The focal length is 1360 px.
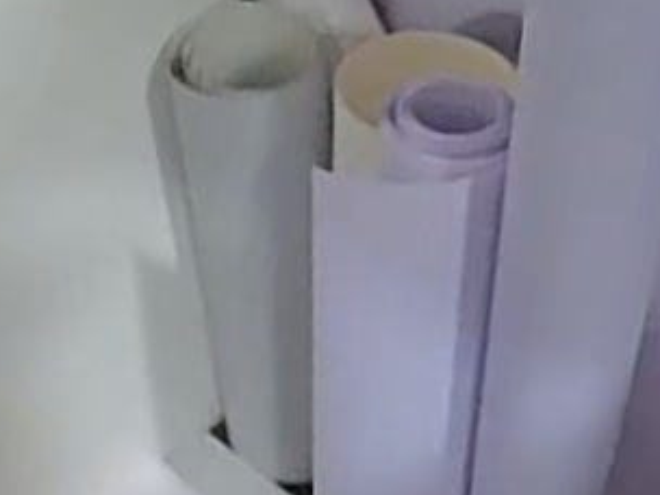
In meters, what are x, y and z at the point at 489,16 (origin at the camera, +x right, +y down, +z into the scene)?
(0.082, -0.120, 0.708)

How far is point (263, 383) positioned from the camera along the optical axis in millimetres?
839

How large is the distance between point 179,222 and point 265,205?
52 mm

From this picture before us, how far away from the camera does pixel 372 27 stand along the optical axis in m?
0.72

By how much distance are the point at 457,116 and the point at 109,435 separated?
36.4cm

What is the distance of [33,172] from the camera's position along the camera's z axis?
700 mm

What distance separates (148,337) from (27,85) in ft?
0.61

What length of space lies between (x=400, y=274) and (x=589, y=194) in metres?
0.09

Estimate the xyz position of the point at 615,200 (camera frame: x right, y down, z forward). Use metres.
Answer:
(0.123, -0.020, 0.594)

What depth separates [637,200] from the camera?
1.939 ft

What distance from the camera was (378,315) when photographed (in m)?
0.60

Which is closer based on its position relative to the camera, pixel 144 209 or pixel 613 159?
pixel 613 159

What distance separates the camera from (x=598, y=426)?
0.67 m

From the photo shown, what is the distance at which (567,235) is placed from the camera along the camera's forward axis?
0.61 meters

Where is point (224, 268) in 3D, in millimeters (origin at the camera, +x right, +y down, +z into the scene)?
(-61, 12, 779)

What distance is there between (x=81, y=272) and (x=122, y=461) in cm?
15.7

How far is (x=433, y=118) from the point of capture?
1.825 ft

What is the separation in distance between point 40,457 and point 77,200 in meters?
0.17

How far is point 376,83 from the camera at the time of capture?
686mm
